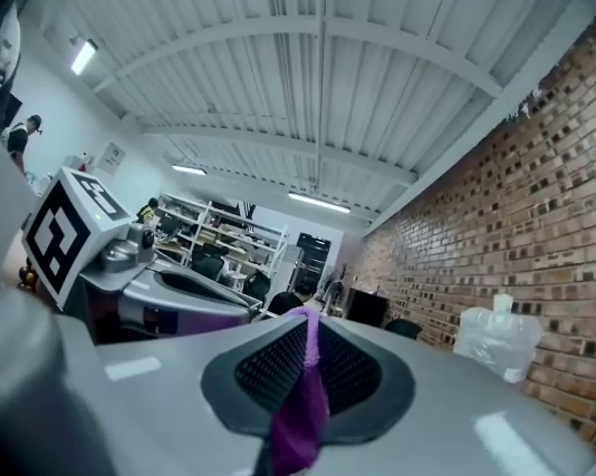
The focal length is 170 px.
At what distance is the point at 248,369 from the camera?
0.06 metres

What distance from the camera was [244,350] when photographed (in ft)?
0.21

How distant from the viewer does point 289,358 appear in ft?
0.29

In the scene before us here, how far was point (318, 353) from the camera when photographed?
103 mm

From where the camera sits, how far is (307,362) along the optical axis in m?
0.10

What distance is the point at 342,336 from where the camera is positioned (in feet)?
0.27

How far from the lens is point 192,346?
60 mm

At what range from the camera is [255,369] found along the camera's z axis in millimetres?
64

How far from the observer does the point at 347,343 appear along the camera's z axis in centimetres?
7.8
